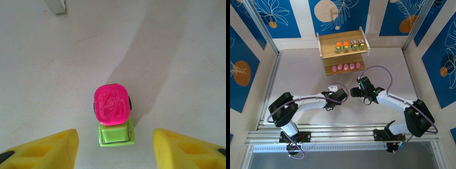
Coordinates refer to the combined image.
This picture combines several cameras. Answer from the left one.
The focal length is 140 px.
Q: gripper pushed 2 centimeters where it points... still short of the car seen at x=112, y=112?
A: No.
